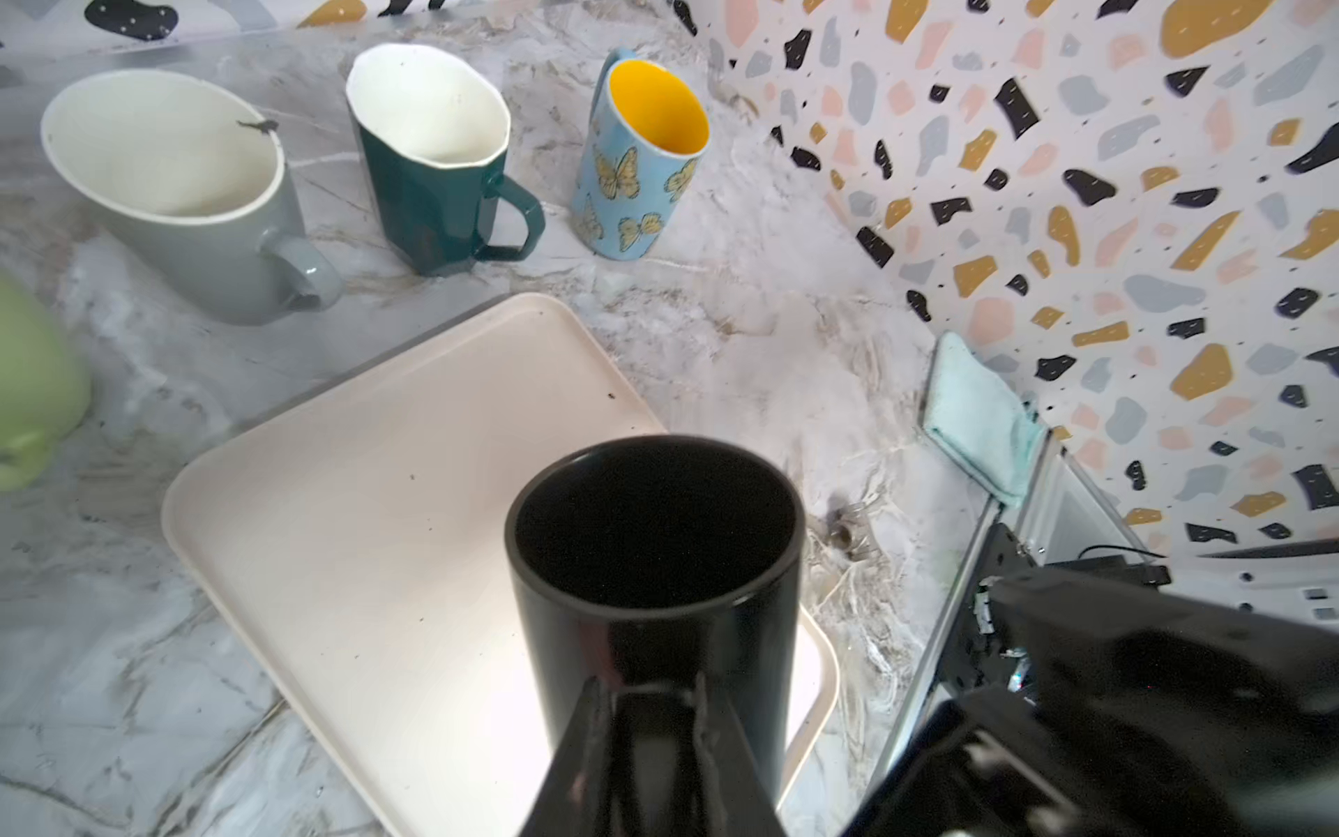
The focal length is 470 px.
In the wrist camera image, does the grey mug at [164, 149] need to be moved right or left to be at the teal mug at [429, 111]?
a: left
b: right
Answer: b
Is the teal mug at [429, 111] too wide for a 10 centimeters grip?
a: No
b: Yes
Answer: a
